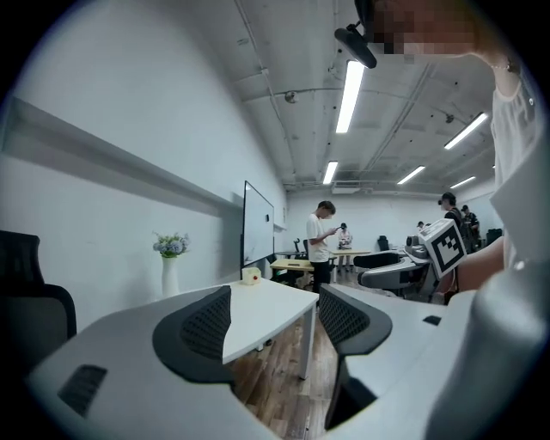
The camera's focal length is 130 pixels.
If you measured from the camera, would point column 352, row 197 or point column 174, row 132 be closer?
Point column 174, row 132

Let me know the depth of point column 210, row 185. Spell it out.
One hundred five centimetres

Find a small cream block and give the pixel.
column 250, row 276

